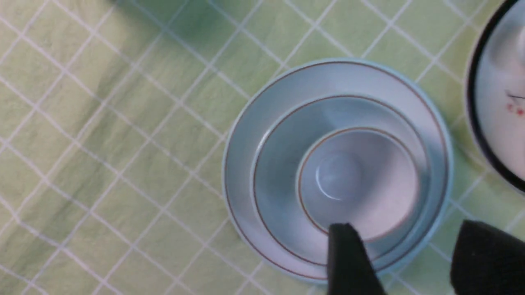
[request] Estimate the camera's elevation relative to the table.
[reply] about 31.2 centimeters
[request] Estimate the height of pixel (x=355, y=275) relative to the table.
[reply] about 22.7 centimeters
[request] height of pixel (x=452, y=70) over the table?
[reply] about 0.0 centimeters
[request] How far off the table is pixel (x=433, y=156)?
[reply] about 1.6 centimeters
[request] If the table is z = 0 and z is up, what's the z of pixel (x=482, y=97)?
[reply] about 1.8 centimeters
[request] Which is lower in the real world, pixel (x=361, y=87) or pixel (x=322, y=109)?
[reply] pixel (x=361, y=87)
